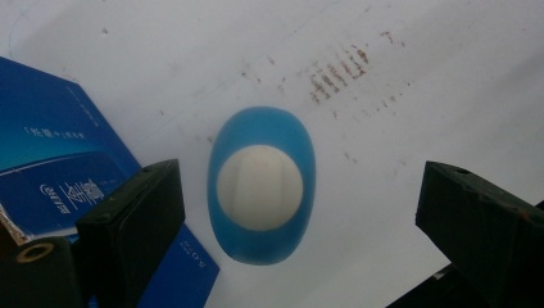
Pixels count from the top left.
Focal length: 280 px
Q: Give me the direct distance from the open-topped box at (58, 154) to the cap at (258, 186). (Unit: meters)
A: That's roughly 0.169 metres.
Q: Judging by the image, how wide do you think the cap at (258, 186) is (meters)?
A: It measures about 0.032 metres.
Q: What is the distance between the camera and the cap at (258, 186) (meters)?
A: The camera is 0.099 metres from the cap at (258, 186).
